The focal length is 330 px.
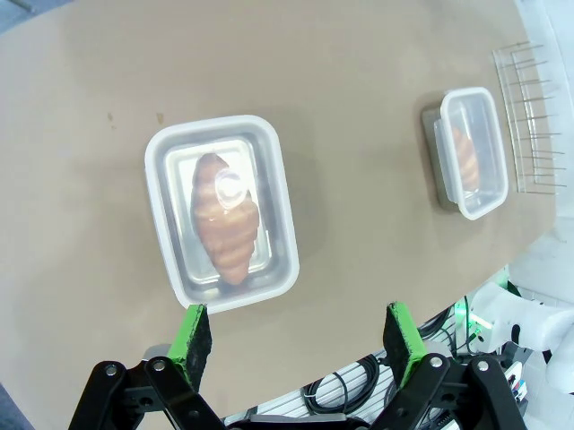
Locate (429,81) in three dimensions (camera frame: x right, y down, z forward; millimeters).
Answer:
(221, -216, 443)

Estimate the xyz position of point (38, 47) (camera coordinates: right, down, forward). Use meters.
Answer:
(-0.298, -0.206, 0.263)

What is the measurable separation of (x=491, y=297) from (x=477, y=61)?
22.59 inches

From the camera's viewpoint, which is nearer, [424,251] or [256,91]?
[256,91]

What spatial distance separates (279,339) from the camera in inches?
16.36

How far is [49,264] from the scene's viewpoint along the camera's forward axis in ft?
1.00

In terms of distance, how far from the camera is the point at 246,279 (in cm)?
39.1

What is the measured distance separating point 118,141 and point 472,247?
1.883ft

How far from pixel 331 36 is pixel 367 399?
0.73 m

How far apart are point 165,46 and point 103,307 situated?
0.32 m

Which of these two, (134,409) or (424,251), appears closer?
(134,409)

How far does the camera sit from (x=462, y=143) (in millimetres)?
425

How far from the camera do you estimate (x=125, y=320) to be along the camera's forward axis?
345 mm

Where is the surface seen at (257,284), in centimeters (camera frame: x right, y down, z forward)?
(-3.6, 7.9, 38.7)

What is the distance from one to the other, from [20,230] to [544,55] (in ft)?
3.25

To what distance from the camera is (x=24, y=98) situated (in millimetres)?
269

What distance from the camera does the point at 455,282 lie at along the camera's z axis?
0.52 meters

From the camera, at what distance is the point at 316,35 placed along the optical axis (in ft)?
1.23

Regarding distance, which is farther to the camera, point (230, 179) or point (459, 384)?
point (230, 179)

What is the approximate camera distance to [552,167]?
23.95 inches

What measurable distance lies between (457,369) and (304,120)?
1.133 feet
